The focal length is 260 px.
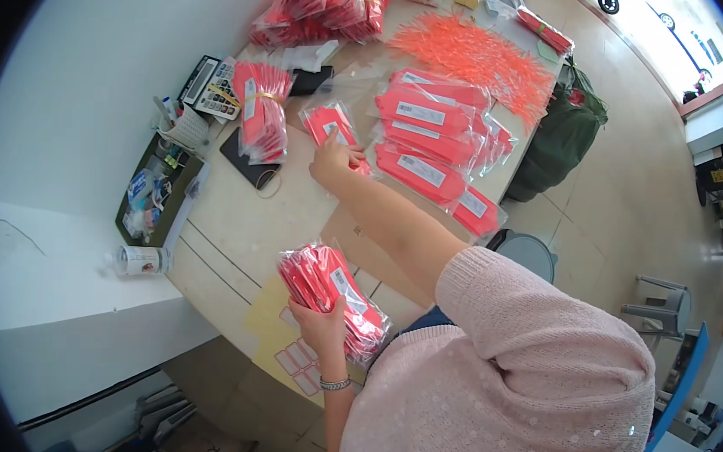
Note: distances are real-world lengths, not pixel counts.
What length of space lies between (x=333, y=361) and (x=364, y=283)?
17.6 centimetres

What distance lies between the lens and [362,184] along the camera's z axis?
339 millimetres

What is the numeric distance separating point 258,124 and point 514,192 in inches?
44.95

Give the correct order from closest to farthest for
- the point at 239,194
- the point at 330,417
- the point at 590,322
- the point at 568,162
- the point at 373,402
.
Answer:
the point at 590,322 → the point at 373,402 → the point at 330,417 → the point at 239,194 → the point at 568,162

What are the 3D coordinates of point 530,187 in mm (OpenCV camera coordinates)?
(759, -183, 1008)

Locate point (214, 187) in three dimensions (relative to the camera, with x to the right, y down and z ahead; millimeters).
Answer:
(-349, -93, 552)

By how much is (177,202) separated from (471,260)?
0.652m

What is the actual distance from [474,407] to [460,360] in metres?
0.065

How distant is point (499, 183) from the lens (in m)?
0.503

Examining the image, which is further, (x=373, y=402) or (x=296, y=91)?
(x=296, y=91)

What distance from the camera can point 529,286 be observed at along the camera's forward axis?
172mm

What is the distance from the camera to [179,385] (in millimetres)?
1368

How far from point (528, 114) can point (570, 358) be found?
61.7 cm

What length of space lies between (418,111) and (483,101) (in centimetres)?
17.0

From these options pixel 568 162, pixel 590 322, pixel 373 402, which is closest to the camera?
pixel 590 322

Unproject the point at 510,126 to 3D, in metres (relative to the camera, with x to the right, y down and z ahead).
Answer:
(0.349, -0.240, 0.522)

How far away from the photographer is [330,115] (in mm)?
528

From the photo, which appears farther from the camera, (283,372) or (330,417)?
(283,372)

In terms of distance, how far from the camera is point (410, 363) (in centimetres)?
33.0

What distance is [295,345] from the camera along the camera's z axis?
0.507 m

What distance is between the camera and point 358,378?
407mm

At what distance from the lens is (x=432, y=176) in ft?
1.648

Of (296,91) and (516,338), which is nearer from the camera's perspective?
(516,338)
